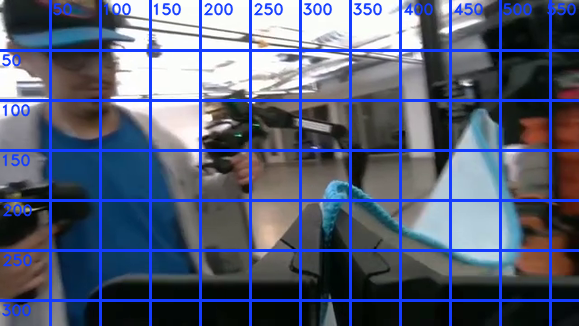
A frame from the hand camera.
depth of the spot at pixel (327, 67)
4.85 m
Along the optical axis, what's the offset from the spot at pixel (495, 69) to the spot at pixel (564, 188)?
1.50 m
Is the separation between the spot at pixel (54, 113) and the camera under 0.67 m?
yes
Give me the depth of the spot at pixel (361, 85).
4.99 m
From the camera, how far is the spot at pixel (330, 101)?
5.10 m
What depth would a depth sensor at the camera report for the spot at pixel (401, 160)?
5.15 m
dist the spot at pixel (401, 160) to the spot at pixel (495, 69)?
5.11 m
